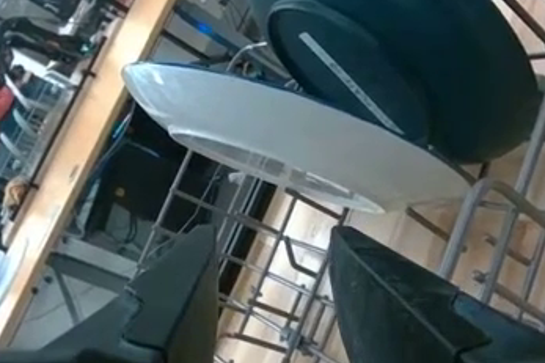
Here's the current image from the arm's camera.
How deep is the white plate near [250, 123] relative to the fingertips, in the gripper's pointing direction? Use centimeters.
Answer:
12.1
